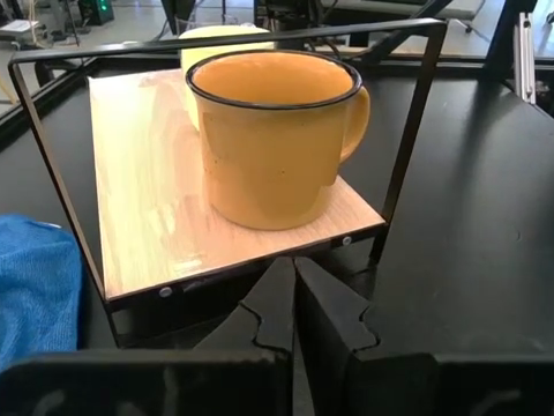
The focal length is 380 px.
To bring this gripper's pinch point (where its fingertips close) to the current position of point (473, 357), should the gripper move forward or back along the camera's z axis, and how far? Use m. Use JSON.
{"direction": "back", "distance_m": 0.074}

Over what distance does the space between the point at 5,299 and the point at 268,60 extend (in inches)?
10.03

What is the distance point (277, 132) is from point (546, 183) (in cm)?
35.2

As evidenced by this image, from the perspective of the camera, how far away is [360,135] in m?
0.31

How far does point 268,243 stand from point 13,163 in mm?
355

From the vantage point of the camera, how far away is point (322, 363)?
7.6 cm

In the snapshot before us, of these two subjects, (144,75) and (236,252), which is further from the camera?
(144,75)

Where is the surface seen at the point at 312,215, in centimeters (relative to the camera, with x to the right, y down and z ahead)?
(2.5, 0.5, 26.9)

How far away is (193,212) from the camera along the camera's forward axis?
0.909 ft

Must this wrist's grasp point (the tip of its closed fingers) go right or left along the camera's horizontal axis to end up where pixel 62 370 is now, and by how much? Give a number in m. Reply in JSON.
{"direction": "left", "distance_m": 0.025}

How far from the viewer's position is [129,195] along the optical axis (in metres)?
0.29

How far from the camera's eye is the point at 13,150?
0.44 meters

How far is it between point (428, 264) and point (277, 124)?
18.2 cm

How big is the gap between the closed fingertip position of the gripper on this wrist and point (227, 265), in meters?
0.14

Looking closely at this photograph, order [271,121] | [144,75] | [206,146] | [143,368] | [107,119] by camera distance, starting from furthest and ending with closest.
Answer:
[144,75]
[107,119]
[206,146]
[271,121]
[143,368]

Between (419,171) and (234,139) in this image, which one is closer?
(234,139)

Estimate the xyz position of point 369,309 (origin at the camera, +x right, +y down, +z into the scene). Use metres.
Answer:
(0.018, 0.020, 0.073)

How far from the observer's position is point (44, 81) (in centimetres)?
63.3

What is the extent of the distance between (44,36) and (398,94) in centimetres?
452.6

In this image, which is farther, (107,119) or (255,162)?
(107,119)

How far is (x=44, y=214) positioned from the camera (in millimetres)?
350

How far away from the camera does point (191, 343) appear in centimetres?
24.7

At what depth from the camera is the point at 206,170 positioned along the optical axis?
0.867ft

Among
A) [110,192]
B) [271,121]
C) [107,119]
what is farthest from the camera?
[107,119]

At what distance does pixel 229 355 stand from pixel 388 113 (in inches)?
22.12

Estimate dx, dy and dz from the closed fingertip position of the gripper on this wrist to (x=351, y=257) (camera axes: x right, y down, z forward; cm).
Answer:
(5.6, 2.1, 20.3)

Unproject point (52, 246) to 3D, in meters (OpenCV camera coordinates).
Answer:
(-0.178, 0.031, 0.287)
